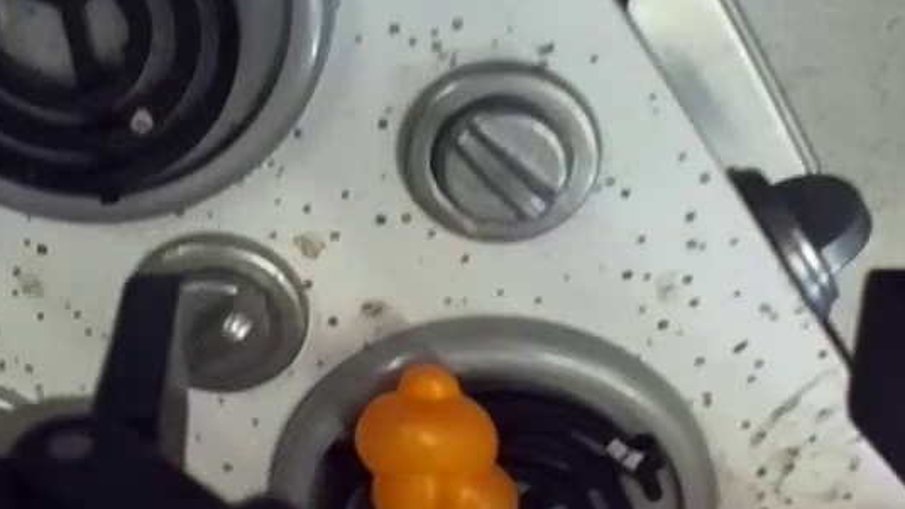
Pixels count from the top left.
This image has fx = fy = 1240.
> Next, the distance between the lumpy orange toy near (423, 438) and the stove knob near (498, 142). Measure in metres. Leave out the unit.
0.082
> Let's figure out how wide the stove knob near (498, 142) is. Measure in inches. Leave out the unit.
2.1
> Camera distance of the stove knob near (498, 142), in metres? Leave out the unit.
0.334
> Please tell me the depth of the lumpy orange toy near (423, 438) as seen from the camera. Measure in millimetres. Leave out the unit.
333
